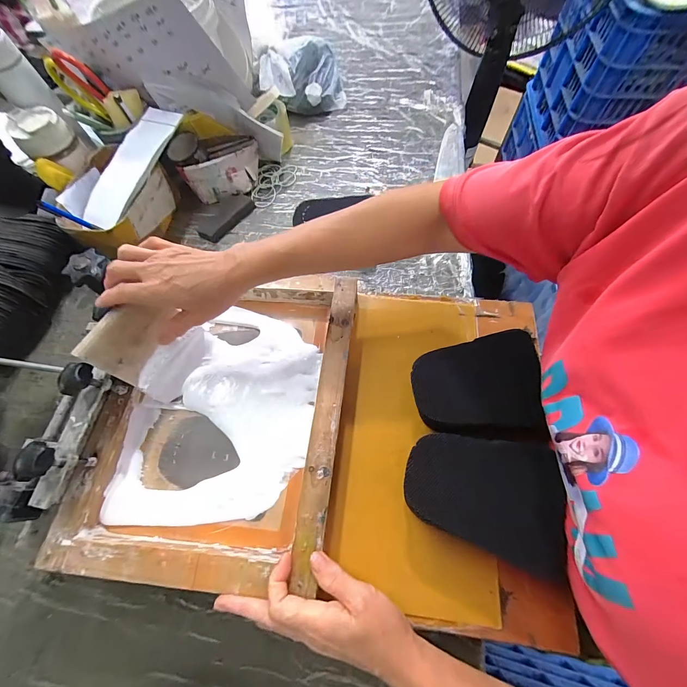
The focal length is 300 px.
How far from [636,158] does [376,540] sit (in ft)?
1.21

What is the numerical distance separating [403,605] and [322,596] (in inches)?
3.30

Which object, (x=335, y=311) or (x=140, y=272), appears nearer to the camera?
(x=140, y=272)

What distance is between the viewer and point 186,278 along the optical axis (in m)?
0.29

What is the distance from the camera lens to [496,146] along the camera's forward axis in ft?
4.43

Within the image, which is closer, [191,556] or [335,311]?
[191,556]

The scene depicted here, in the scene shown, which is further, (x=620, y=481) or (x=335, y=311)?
(x=335, y=311)

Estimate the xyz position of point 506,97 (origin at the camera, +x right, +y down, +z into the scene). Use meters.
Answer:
(0.704, -1.061, 1.314)

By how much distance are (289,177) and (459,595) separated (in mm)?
686

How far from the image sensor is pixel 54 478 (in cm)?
29.0

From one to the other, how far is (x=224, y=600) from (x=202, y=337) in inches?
10.83

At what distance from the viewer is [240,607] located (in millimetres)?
266

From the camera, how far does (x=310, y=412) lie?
366 mm

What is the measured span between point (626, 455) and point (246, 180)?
655 mm

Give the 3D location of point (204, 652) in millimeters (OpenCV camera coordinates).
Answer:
(-145, 324, 319)

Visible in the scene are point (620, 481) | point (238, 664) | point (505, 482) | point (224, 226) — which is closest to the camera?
point (620, 481)

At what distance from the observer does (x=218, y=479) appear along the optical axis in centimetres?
33.8

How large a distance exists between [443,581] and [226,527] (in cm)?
22.3

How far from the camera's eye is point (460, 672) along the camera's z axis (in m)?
0.24

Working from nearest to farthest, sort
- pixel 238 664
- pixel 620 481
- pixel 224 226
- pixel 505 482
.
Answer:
pixel 620 481, pixel 505 482, pixel 238 664, pixel 224 226

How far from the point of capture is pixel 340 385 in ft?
1.15

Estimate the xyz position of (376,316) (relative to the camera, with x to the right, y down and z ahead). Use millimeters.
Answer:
(46, -38, 418)

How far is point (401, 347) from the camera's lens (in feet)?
1.29
